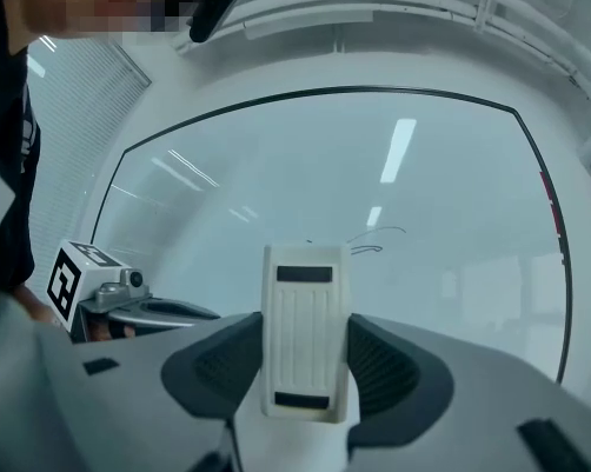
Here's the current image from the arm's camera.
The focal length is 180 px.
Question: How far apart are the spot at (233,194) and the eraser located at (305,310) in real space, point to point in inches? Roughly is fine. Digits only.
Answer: 24

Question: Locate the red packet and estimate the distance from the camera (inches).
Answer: no red packet in this image

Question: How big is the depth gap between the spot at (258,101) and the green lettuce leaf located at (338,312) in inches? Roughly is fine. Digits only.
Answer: green lettuce leaf not visible

